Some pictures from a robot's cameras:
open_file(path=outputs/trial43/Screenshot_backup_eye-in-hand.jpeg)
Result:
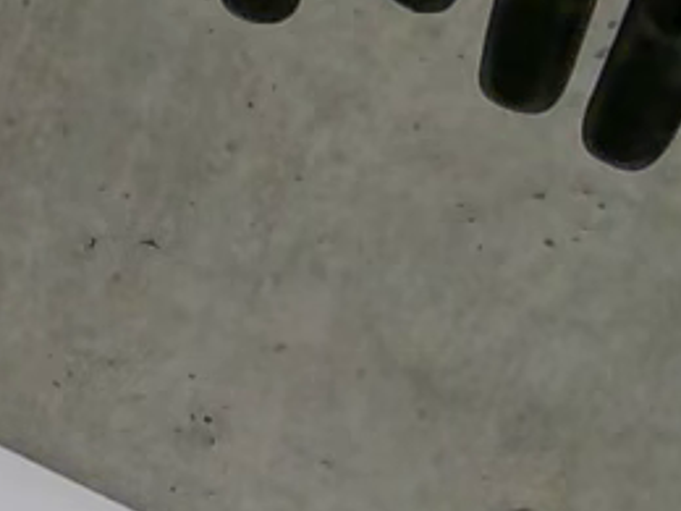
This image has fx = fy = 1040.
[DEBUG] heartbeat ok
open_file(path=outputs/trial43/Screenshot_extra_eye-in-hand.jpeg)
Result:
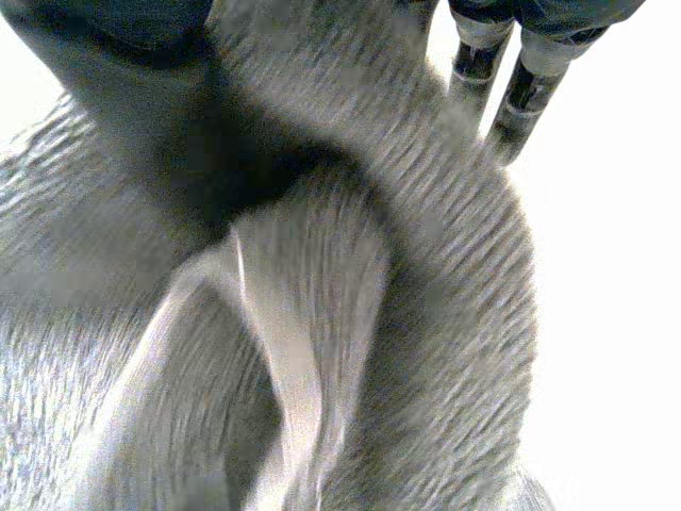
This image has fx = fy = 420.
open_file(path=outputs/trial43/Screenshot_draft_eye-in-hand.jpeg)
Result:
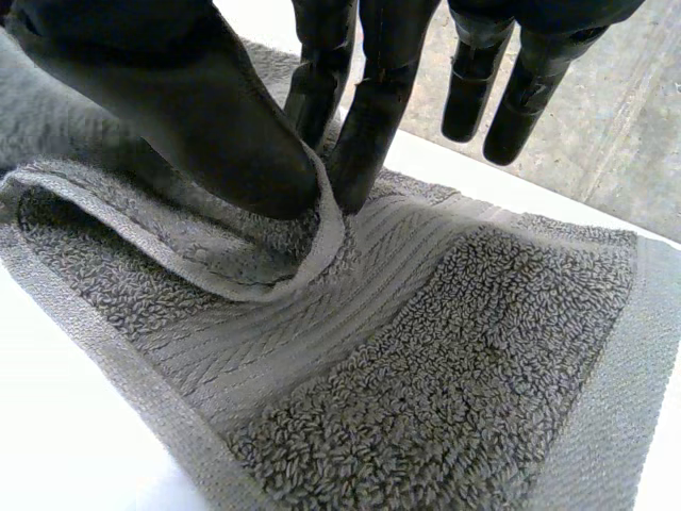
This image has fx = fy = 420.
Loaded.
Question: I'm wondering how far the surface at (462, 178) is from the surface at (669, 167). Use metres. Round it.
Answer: ~0.22 m

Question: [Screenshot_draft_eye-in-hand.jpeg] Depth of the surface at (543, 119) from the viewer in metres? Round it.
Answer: ~0.54 m

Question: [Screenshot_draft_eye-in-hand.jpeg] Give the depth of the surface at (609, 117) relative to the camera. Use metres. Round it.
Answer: ~0.49 m

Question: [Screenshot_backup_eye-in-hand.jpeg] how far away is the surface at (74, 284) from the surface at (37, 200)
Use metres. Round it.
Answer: ~0.06 m

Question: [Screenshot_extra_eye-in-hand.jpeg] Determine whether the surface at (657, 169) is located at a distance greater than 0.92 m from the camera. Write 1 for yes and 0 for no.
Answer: 0

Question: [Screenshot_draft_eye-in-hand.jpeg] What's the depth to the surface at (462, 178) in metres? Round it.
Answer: ~0.52 m

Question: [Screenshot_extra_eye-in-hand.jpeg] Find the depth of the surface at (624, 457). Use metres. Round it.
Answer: ~0.45 m

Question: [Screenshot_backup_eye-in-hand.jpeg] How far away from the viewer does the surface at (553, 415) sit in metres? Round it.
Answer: ~0.62 m

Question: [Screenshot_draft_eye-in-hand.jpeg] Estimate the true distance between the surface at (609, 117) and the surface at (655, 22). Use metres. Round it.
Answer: ~0.10 m

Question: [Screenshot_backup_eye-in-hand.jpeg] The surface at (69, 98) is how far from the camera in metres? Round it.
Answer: ~0.65 m

